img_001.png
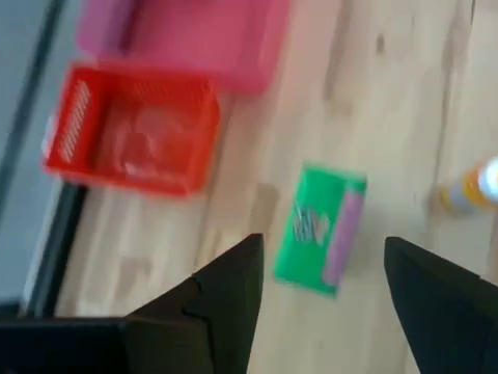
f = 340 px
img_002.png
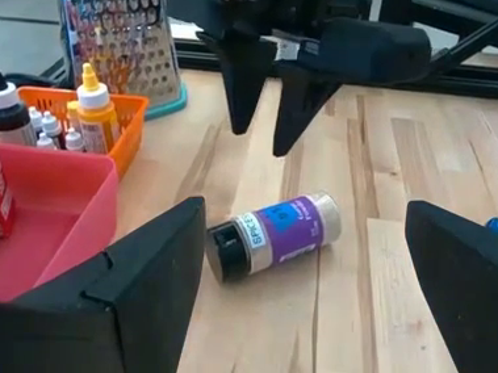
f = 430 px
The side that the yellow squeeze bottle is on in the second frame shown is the left.
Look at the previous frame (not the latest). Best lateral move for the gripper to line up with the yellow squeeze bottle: right.
